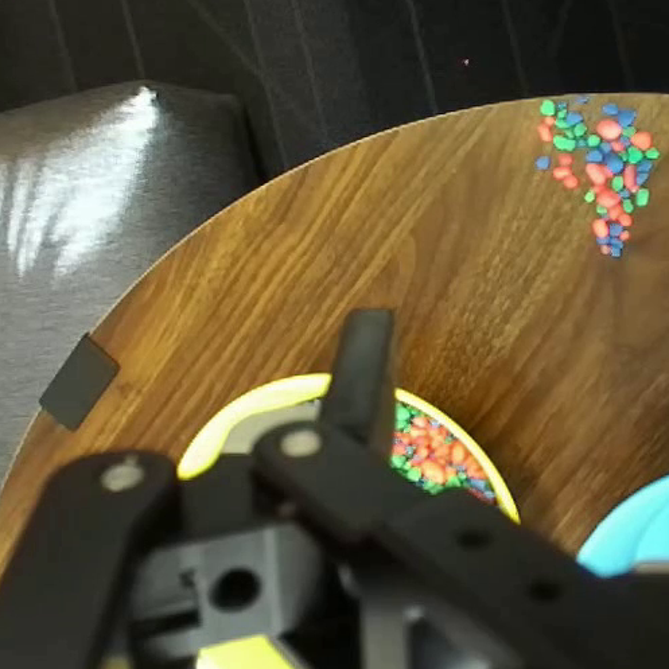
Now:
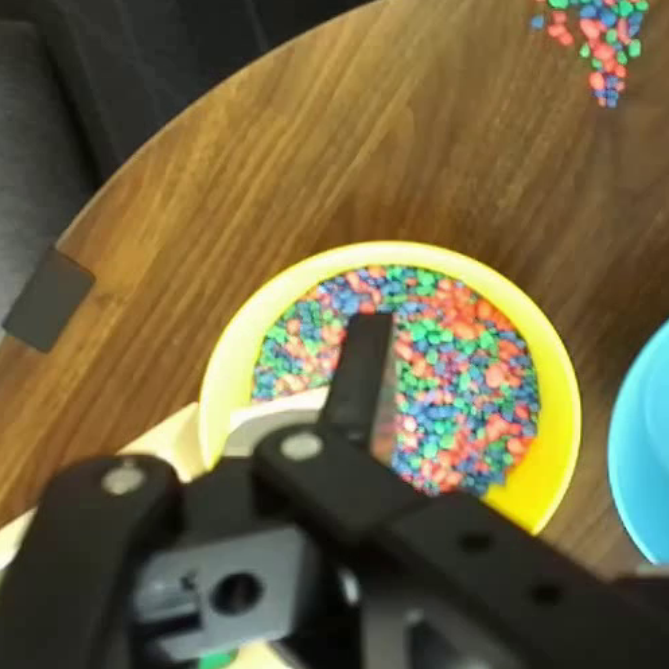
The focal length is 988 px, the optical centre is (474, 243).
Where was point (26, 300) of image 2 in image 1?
[59, 381]
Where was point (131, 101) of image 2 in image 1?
hidden
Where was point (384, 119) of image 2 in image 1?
[388, 246]
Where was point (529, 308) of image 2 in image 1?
[482, 462]
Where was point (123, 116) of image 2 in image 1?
hidden
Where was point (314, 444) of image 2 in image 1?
on the gripper
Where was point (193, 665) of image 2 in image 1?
on the gripper
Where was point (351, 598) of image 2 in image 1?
on the gripper
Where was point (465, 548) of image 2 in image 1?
on the gripper
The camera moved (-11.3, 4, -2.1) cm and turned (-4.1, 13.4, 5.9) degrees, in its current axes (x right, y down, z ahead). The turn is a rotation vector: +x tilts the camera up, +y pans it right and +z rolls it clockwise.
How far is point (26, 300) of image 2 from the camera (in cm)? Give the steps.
Same point in image 1: (59, 381)
Lens distortion: small
Corrected for the turn = (59, 381) rotated by (4.1, -13.4, -5.9) degrees = (-226, 384)
Disparity in x = -226 - 26 = -252 px
Pixels from centre = -226 - 474 = -700 px
Depth = (focal length × move right - pixels from centre × move ahead) / disparity = (988 × (-11.3) - (-700) × (-2.1)) / (-252) = (-11164.4 - 1470) / (-252) = -12634.4 / (-252) = 50.1 cm
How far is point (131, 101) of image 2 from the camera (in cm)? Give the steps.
Same point in image 1: hidden, so can't triangulate
Estimated depth ≈ 149.7 cm
